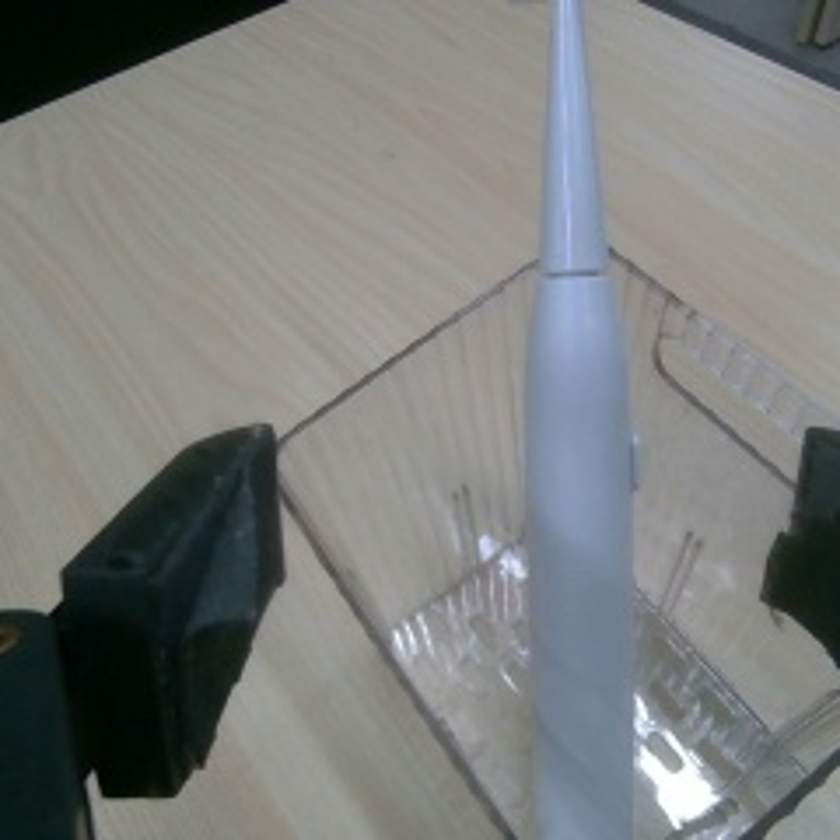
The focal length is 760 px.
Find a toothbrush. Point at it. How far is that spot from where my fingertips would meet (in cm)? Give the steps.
Where the fingertips would meet: at (524, 464), depth ≈ 11.2 cm
Toothbrush: at (582, 586), depth ≈ 16.2 cm
Forward = object depth - fingertip depth = 16.2 - 11.2 = 5.0 cm
Right of the fingertips ≈ 1.6 cm
Down from the fingertips ≈ 2.9 cm
Total distance = √(forward² + right² + down²) = √(5.0² + 1.6² + 2.9²) = 6.0 cm
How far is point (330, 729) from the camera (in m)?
0.227
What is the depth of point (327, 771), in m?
0.221
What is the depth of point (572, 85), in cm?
15.7
